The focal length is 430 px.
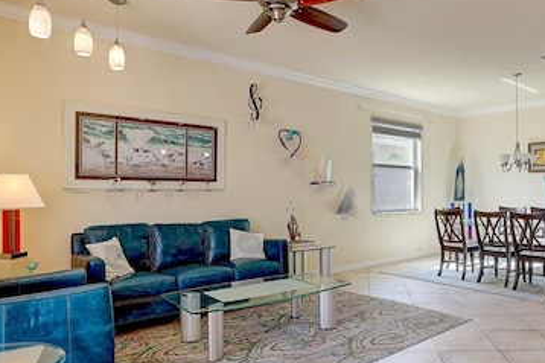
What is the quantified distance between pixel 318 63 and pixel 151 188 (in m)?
2.41

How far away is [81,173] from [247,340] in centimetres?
228

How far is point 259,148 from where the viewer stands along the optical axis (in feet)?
18.1

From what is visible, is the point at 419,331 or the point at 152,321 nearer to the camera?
the point at 419,331

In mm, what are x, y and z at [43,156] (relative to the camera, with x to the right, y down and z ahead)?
(-1980, -217, 4338)

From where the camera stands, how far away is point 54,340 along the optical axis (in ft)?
8.30

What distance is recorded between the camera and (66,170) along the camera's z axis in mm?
4419

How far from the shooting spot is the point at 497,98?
664 cm

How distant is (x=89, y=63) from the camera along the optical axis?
4549 mm

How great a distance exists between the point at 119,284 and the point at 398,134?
4.92 meters

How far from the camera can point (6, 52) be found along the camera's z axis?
166 inches

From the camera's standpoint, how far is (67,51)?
14.6 feet

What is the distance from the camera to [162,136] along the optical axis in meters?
4.87

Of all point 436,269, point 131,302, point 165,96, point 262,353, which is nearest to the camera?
point 262,353

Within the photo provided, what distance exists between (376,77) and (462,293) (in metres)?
3.07

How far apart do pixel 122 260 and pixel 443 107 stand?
19.8 feet

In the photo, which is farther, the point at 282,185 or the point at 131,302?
the point at 282,185

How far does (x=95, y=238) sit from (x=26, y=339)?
6.07 feet

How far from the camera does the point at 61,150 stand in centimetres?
442

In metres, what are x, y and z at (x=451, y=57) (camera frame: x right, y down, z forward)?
(2.10, -1.45, 4.71)

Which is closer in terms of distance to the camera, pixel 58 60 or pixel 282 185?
pixel 58 60

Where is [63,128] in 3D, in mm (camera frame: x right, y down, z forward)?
(-1855, -476, 4426)

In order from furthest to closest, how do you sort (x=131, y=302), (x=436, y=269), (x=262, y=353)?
(x=436, y=269) → (x=131, y=302) → (x=262, y=353)
